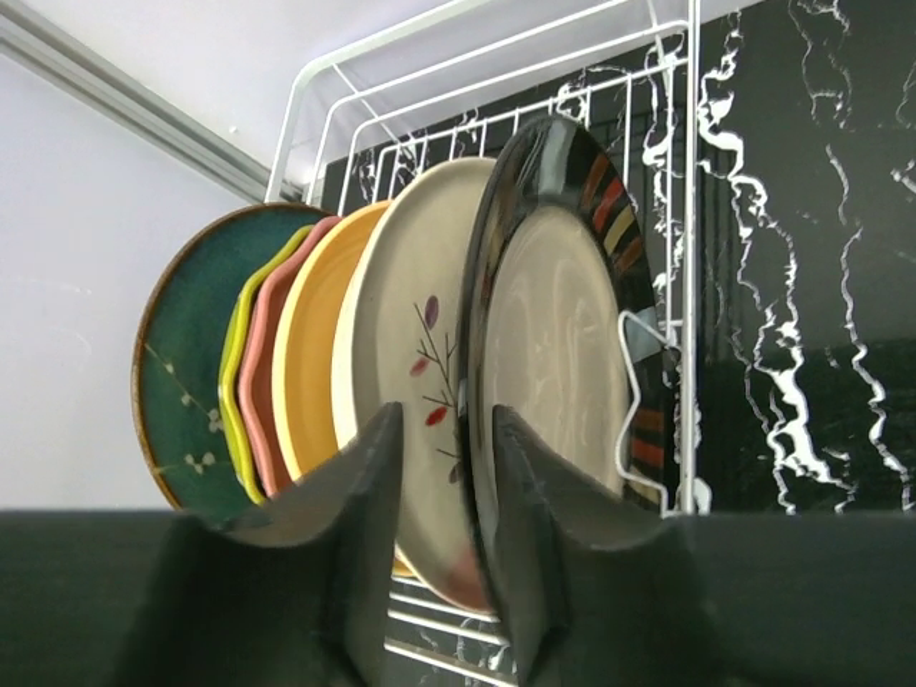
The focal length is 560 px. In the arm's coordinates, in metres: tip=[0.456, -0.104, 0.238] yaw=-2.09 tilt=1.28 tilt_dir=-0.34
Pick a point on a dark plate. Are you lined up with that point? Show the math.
Dark plate: at (551, 163)
Spot straight below the gripper: (471, 428)
Offset right in the picture ≈ 0.014 m
Offset up in the picture ≈ 0.114 m
Picture right, in the arm's axes = (cos(yaw), sin(yaw)) = (cos(-2.09), sin(-2.09)) = (-0.496, -0.868)
Picture up, in the arm's axes = (-sin(yaw), cos(yaw)) = (0.868, -0.496)
Move = offset right × picture right + offset up × picture up = 0.014 × (-0.496, -0.868) + 0.114 × (0.868, -0.496) = (0.092, -0.069) m
New position = tip + move = (0.456, -0.104) + (0.092, -0.069) = (0.548, -0.173) m
Length of the move = √(0.092² + (-0.069)²) = 0.115 m
Lined up (within 0.02 m)? 0.115 ≥ 0.02, so no
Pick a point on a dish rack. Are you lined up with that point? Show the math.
Dish rack: at (405, 150)
Spot straight below the gripper: (471, 428)
Offset right in the picture ≈ -0.187 m
Offset up in the picture ≈ 0.327 m
Picture right, in the arm's axes = (cos(yaw), sin(yaw)) = (cos(-2.09), sin(-2.09)) = (-0.496, -0.868)
Picture up, in the arm's axes = (-sin(yaw), cos(yaw)) = (0.868, -0.496)
Move = offset right × picture right + offset up × picture up = -0.187 × (-0.496, -0.868) + 0.327 × (0.868, -0.496) = (0.377, 0.000) m
New position = tip + move = (0.456, -0.104) + (0.377, 0.000) = (0.833, -0.104) m
Length of the move = √(0.377² + 0.000²) = 0.377 m
Lined up (within 0.02 m)? 0.377 ≥ 0.02, so no
